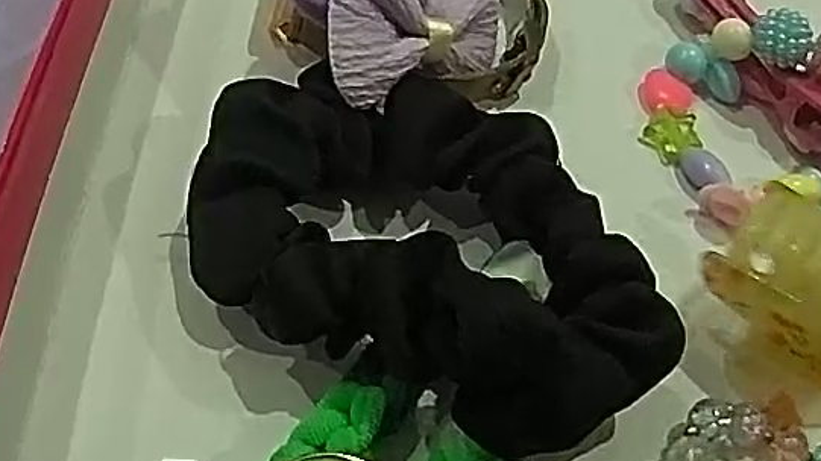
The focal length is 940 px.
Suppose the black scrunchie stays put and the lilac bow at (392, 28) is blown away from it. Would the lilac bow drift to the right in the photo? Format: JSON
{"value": "no"}
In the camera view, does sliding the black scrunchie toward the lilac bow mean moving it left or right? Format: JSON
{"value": "left"}
